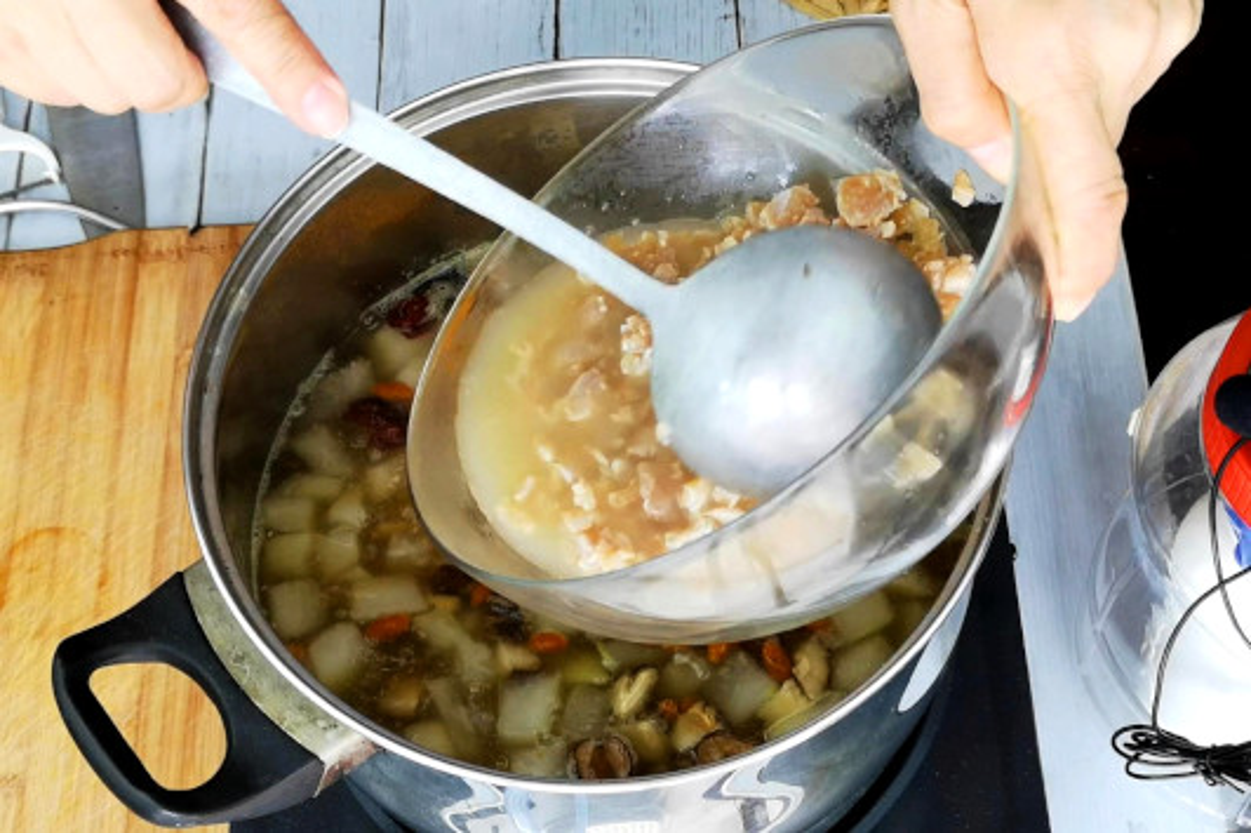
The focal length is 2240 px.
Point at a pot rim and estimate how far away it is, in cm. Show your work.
Pixel: (226, 335)
Edges: (276, 208), (770, 758)
Size in the image = √((770 − 276)² + (758 − 208)²) = 739 px
Physical size ≈ 24.9 cm
Distance from the camera = focal length × physical size / size in the image = 2240 × 24.9 / 739 = 75.5 cm
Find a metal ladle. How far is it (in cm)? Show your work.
Pixel: (711, 325)
Edges: (175, 22), (894, 389)
Size in the image = √((894 − 175)² + (389 − 22)²) = 807 px
Physical size ≈ 23.1 cm
Distance from the camera = focal length × physical size / size in the image = 2240 × 23.1 / 807 = 64.1 cm
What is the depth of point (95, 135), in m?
0.890
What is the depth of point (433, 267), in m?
0.843
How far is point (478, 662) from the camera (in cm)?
73.5
